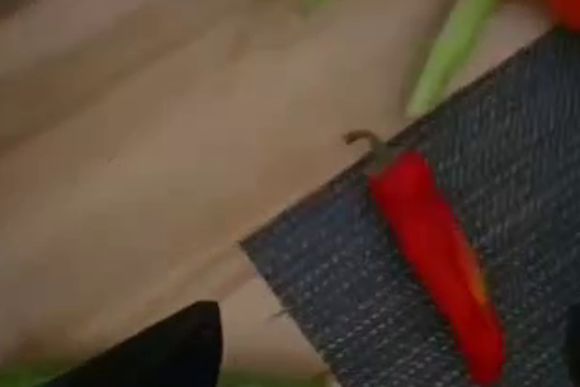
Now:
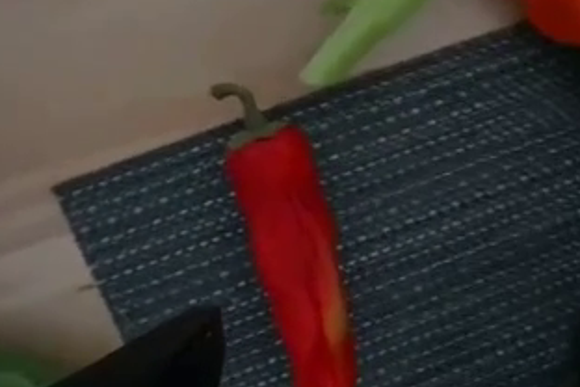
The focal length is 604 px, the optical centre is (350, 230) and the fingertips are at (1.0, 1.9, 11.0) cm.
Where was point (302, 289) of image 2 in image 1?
[449, 271]
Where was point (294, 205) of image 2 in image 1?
[428, 209]
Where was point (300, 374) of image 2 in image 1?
[463, 340]
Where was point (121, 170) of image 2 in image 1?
[287, 217]
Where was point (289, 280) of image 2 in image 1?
[439, 267]
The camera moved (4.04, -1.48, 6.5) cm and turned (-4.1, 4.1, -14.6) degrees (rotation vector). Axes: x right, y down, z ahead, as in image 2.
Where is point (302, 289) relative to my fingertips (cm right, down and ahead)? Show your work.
Same point in image 1: (449, 271)
Lens distortion: small
With the camera's turn undone = (449, 271) rotated by (4.1, -4.1, 14.6) degrees = (397, 246)
Disparity in x = 397 - 302 = 95 px
Pixels from centre = 397 - 350 = 47 px
Depth = (focal length × move right - pixels from centre × move ahead) / disparity = (604 × 4.04 - 47 × 6.5) / 95 = (2440.16 - 305.5) / 95 = 2134.66 / 95 = 22.5 cm
Right of the camera = (x - centre x) × depth / focal length = (302 - 350) × 22.5 / 604 = -1.8 cm
Down from the camera = (y - centre y) × depth / focal length = (289 - 230) × 22.5 / 604 = 2.2 cm
From the fingertips = (right, down, depth) - fingertips = (-1.8, 2.2, 22.5) - (1.0, 1.9, 11.0) = (-2.8, 0.3, 11.5) cm
Between the fingers? no
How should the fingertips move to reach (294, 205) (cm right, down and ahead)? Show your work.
Same point in image 1: (428, 209)
Lens distortion: small
With the camera's turn undone = (428, 209) rotated by (4.1, -4.1, 14.6) degrees = (393, 181)
Disparity in x = 393 - 294 = 99 px
Pixels from centre = 393 - 350 = 43 px
Depth = (focal length × move right - pixels from centre × move ahead) / disparity = (604 × 4.04 - 43 × 6.5) / 99 = (2440.16 - 279.5) / 99 = 2160.66 / 99 = 21.8 cm
Right of the camera = (x - centre x) × depth / focal length = (294 - 350) × 21.8 / 604 = -2.0 cm
Down from the camera = (y - centre y) × depth / focal length = (205 - 230) × 21.8 / 604 = -0.9 cm
From the fingertips = (right, down, depth) - fingertips = (-2.0, -0.9, 21.8) - (1.0, 1.9, 11.0) = (-3.0, -2.8, 10.8) cm
Between the fingers? no
